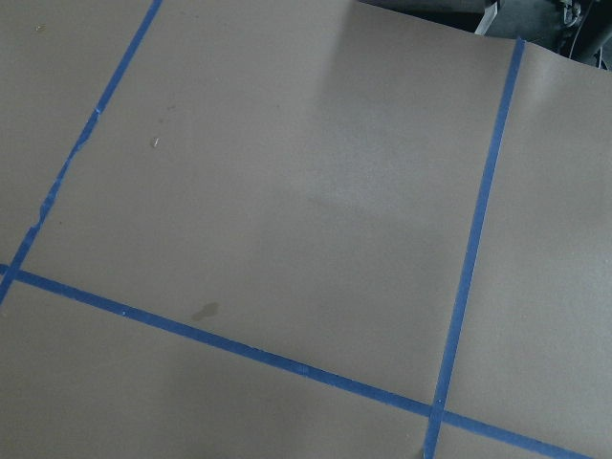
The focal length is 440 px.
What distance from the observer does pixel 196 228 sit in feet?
1.387

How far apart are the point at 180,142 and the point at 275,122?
0.099m

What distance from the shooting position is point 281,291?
1.336 ft

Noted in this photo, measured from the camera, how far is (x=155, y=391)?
1.241ft

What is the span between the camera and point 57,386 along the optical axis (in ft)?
1.238

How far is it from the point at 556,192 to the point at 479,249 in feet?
0.340

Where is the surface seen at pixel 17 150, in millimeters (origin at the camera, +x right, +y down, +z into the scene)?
(-290, -78, 442)

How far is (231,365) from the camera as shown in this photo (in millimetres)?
386

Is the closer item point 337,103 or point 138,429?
point 138,429

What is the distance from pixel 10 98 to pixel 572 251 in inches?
23.13

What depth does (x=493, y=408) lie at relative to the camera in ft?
1.252

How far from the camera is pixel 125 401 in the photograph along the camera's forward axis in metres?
0.375

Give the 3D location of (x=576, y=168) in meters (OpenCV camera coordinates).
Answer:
(0.276, -0.061, 0.453)

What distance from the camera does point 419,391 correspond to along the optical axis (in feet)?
1.261

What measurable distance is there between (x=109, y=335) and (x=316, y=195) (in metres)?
0.228

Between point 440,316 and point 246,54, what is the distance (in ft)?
1.112

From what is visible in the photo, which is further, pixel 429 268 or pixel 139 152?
pixel 139 152

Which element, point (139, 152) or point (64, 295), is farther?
point (139, 152)

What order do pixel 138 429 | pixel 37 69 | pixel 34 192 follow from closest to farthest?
pixel 138 429, pixel 34 192, pixel 37 69

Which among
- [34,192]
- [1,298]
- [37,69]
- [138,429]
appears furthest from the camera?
[37,69]

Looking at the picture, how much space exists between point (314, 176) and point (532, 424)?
11.62 inches

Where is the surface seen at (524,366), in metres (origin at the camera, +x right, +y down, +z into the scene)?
(0.193, 0.123, 0.393)

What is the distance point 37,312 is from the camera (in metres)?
0.395
